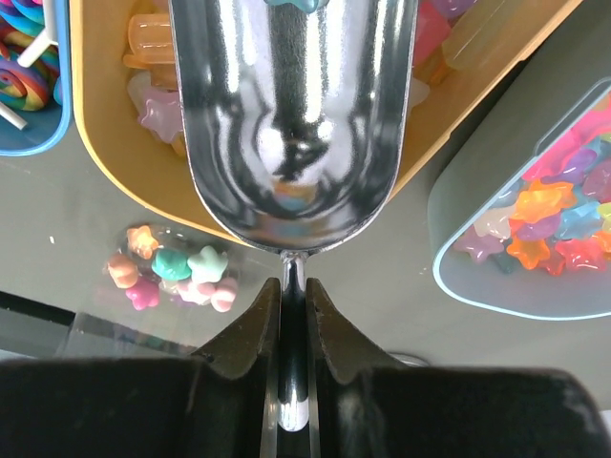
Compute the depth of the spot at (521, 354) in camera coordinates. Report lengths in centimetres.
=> About 31.7 centimetres
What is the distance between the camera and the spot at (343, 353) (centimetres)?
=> About 8.0 centimetres
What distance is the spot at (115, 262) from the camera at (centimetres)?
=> About 23.6 centimetres
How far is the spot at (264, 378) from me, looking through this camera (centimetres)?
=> About 7.2 centimetres
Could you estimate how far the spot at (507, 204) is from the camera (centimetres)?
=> About 14.9 centimetres
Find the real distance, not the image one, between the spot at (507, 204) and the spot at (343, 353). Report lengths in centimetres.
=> About 10.7 centimetres
